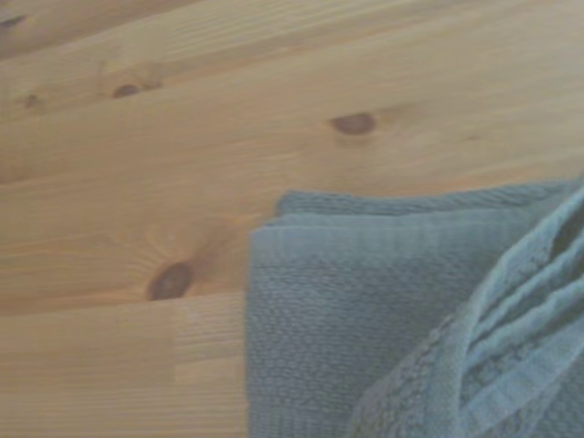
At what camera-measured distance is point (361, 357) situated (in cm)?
24.6

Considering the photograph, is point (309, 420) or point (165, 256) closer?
point (309, 420)

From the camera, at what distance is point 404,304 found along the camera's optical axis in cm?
25.0

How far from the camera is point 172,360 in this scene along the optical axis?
12.14 inches

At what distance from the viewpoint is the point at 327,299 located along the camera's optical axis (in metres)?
0.26

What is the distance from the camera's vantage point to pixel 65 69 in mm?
404

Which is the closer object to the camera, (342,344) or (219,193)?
(342,344)

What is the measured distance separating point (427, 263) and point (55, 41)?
1.050ft

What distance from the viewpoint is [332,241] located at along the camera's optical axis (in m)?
0.28

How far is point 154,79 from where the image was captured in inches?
14.74

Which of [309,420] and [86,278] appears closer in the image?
[309,420]

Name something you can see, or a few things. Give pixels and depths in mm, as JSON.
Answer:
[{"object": "towel", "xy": [366, 319], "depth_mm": 250}]

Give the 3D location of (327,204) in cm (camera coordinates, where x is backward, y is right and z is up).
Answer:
(-29.3, 1.9, 0.8)

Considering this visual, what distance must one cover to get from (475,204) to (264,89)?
147 mm

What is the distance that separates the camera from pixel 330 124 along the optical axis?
1.053 feet

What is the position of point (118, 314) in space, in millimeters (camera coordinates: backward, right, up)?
(-328, -101, -55)

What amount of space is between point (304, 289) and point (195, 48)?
0.19m

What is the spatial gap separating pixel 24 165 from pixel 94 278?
0.11 m
